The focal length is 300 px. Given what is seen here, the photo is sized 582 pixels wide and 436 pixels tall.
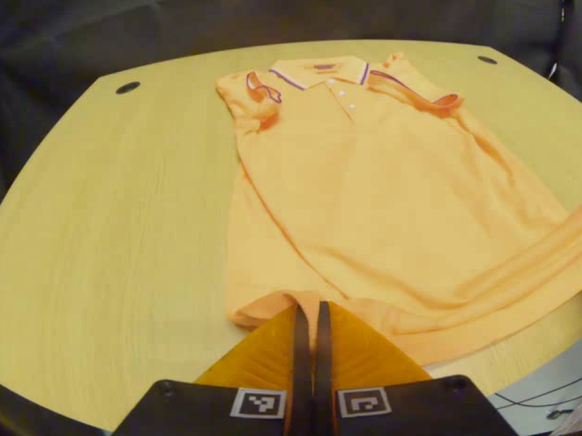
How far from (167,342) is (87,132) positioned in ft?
1.39

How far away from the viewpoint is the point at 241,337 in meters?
0.20

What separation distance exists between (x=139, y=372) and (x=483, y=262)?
0.971 feet

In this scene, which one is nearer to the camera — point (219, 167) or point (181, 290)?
point (181, 290)

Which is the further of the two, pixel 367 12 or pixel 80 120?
pixel 367 12

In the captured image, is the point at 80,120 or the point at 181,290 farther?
the point at 80,120

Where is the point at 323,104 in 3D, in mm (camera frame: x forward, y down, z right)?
(401, -186, 46)

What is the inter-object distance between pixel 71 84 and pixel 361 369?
0.99 meters

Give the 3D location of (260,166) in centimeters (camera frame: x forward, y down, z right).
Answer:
(31.2, -6.1, -3.3)

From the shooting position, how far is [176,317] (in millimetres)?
212

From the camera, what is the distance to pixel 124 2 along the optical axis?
463 mm

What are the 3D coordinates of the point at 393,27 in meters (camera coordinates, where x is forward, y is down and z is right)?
(0.600, -0.562, 0.267)

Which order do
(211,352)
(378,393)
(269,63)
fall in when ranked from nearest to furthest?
1. (378,393)
2. (211,352)
3. (269,63)

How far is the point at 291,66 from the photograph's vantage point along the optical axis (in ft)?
1.61

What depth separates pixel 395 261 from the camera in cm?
22.9

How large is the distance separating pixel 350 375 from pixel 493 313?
0.536 feet

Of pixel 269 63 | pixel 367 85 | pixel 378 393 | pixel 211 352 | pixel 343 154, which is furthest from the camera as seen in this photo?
pixel 269 63

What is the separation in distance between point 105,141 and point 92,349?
0.34 m

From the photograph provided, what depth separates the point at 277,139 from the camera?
1.137ft

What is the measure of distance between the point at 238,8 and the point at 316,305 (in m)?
0.73

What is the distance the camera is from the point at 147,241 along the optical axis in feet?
0.85

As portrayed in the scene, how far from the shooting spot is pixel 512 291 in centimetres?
18.8

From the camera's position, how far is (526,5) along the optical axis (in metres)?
0.47
